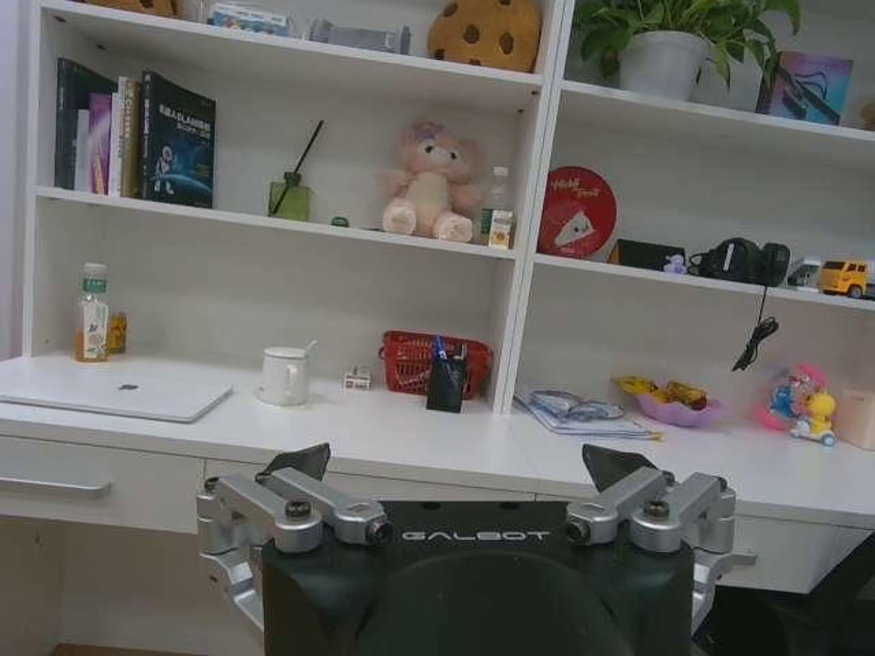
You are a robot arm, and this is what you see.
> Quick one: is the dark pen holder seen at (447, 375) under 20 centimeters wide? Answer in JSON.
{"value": true}
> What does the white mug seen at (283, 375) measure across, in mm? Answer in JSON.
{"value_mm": 82}
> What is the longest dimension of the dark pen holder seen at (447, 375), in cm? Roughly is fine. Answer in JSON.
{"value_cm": 11}
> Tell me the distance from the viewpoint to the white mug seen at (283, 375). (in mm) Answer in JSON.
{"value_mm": 988}
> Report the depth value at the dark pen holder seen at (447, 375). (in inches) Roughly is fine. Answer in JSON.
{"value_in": 43}
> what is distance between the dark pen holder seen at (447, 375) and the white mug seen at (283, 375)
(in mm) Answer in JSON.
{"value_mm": 325}
